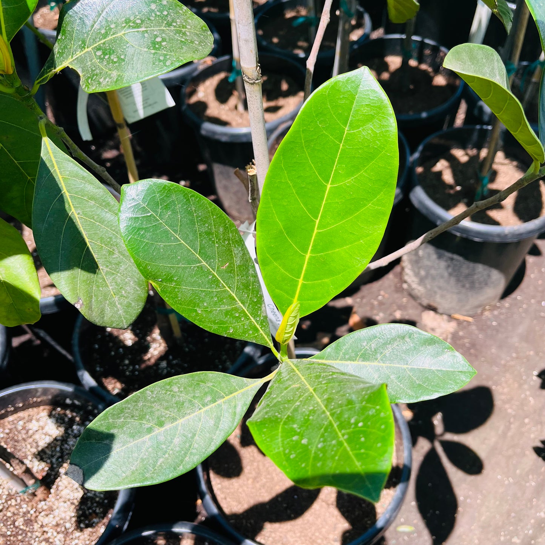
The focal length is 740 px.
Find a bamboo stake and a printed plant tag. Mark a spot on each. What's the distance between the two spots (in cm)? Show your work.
Bamboo stake: at (122, 135), depth ≈ 76.2 cm
Printed plant tag: at (144, 99), depth ≈ 76.8 cm
Offset across the image ≈ 4.4 cm
Depth offset = 76.8 - 76.2 = 0.6 cm
Distance = sqrt(offset across the image^2 + depth offset^2) = sqrt(4.4^2 + 0.6^2) = 4.4 cm
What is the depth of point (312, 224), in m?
0.546
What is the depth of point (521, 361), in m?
1.078
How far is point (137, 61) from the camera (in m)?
0.565
